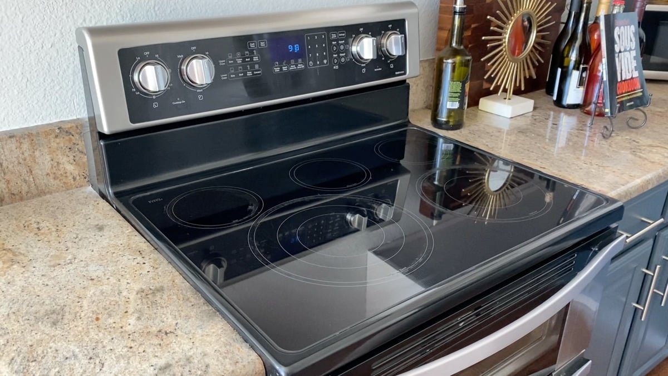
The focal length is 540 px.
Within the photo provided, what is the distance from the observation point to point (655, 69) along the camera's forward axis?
1660mm

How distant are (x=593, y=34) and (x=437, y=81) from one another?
0.50m

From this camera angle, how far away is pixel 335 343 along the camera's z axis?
1.90ft

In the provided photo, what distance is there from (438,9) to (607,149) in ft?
1.68

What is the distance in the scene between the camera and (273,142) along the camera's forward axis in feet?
3.47

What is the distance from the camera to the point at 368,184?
98 centimetres

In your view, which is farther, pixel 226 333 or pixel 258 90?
pixel 258 90

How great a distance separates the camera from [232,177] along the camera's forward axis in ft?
3.24

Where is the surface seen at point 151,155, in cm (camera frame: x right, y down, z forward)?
(-31, -6, 91)

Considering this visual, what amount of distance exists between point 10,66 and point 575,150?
1062 millimetres

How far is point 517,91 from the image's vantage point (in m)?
1.53

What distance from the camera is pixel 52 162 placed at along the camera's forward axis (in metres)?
0.90

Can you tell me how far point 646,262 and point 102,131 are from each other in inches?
46.9

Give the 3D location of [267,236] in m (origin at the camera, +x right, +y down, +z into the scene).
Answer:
(-0.10, 0.07, 0.80)

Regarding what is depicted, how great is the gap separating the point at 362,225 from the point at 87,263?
0.39 meters

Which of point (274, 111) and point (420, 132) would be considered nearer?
point (274, 111)

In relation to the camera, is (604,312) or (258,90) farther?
(604,312)

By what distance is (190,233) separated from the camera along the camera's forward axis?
80cm

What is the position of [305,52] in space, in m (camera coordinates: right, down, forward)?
(-0.05, -0.25, 1.01)

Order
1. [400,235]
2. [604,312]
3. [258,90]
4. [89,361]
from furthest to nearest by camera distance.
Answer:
[604,312] → [258,90] → [400,235] → [89,361]

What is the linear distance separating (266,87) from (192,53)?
0.15 metres

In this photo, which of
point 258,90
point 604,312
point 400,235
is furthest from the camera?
point 604,312

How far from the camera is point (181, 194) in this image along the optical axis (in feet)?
3.03
